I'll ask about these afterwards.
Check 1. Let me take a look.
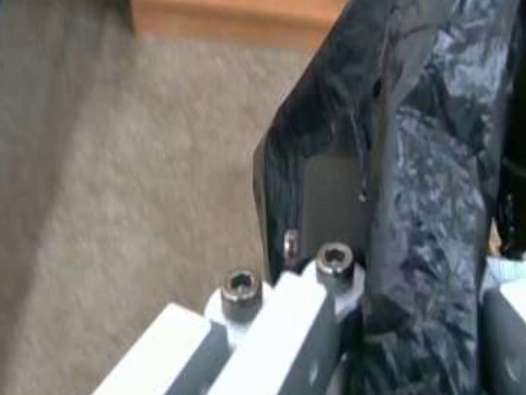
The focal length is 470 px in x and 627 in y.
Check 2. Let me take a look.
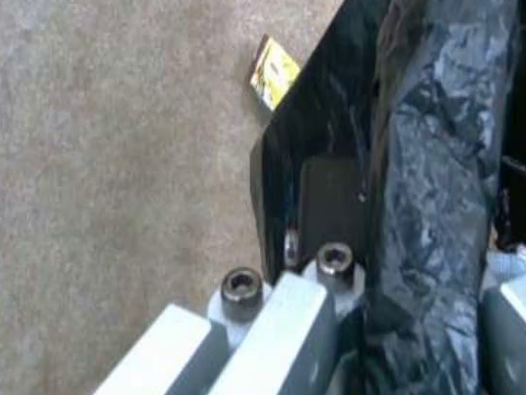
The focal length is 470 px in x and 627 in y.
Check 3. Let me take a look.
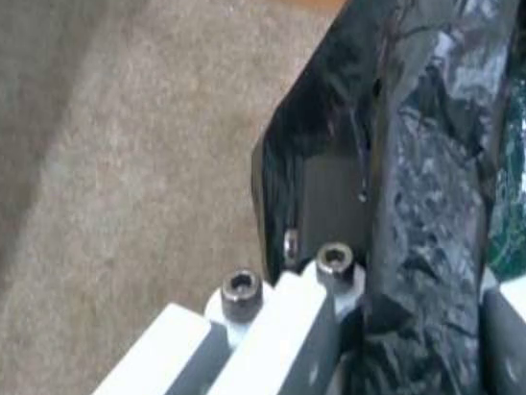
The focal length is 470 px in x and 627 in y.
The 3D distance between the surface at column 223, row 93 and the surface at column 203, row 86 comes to 0.032 metres.
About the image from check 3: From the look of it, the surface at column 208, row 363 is 0.085 metres from the camera.
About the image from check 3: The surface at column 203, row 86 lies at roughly 0.742 metres from the camera.
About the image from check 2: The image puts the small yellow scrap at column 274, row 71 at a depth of 0.578 metres.
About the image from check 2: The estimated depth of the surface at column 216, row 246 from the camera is 0.556 metres.
